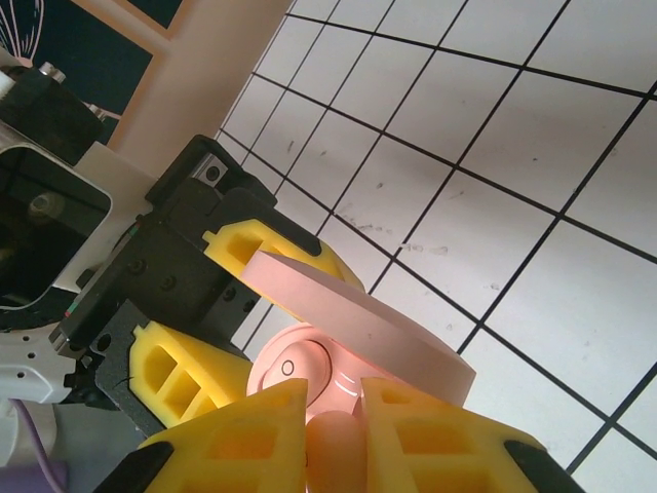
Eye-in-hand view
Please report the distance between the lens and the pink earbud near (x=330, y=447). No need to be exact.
8 cm
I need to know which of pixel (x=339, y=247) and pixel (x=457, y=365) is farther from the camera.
pixel (x=339, y=247)
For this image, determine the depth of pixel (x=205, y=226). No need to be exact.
13 cm
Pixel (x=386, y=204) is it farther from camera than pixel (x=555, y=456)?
yes
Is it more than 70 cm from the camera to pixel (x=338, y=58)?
no
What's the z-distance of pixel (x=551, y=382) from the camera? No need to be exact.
27 cm
